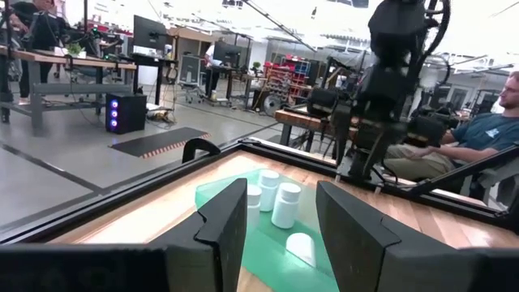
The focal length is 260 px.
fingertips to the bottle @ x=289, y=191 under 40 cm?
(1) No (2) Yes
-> 2
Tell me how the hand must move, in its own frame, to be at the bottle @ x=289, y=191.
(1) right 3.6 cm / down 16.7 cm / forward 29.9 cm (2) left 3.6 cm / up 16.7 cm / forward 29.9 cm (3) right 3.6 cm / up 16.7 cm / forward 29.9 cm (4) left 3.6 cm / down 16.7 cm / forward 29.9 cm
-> 1
